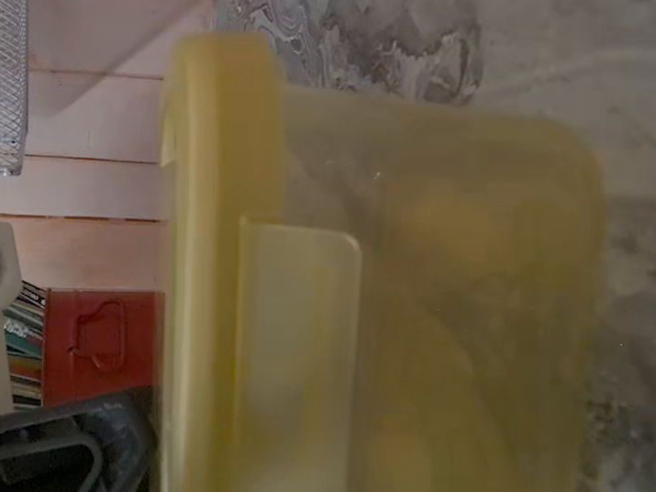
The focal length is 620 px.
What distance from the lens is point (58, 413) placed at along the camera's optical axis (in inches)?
5.37

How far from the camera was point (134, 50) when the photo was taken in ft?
1.58

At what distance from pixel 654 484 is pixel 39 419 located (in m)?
0.12

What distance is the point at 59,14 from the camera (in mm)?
455

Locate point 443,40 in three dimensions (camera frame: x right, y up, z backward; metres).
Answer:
(0.027, 0.049, -0.170)

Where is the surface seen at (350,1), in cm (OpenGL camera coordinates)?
(0.5, 7.9, -22.2)

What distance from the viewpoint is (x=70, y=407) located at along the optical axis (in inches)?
5.35

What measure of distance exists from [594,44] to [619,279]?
40 millimetres

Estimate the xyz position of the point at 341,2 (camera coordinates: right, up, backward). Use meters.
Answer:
(0.003, 0.081, -0.228)

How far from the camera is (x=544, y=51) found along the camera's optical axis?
0.448 feet

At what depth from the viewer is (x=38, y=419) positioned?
0.14 metres

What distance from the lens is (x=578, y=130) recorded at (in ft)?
0.42

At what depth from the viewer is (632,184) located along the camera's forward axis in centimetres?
11.8

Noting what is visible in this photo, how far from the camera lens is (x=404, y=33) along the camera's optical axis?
0.19 m

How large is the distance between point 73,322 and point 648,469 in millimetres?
319
